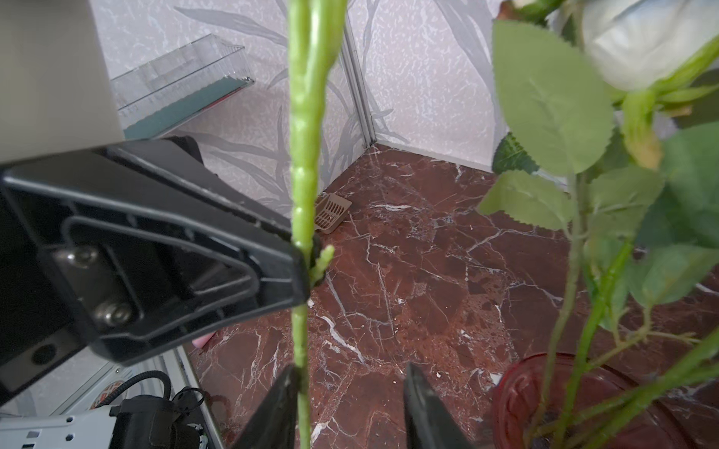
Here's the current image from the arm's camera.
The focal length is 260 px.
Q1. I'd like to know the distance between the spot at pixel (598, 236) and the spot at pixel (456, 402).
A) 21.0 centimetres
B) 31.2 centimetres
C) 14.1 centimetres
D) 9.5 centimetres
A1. B)

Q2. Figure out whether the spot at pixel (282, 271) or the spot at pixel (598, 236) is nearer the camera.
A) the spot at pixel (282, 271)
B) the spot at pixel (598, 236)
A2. A)

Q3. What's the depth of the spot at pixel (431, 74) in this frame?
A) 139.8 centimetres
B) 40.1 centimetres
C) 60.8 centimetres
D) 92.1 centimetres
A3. C)

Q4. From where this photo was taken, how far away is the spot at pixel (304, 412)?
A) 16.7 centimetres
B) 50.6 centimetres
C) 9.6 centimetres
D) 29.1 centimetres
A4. C)

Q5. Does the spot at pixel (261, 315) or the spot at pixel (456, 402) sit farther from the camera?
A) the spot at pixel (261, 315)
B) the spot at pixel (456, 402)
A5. B)

